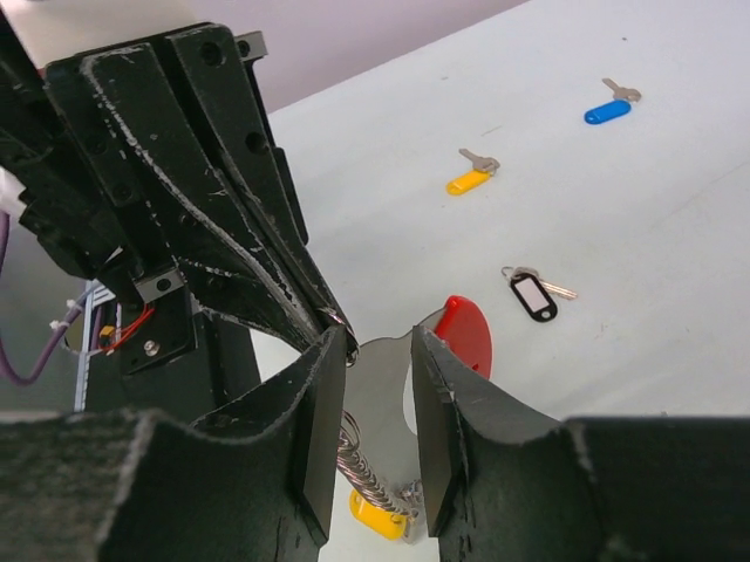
Input: Suppose the arm on whichever side of the frame is closer handles the blue key at (618, 108). Is that the right-side arm?
Output: yes
Input: During a left-to-right gripper sweep in the camera's view, is the blue key at (618, 108) reached before or after the gripper's present spot?
Output: after
Input: Turning the photo 90 degrees so its right edge becomes the bottom, would the small black-rimmed oval tag at (527, 287) be below or above the gripper?
Output: below
Input: If this photo were flipped upside down, would the small black-rimmed oval tag at (527, 287) appear below the blue key at (618, 108)?
Output: no
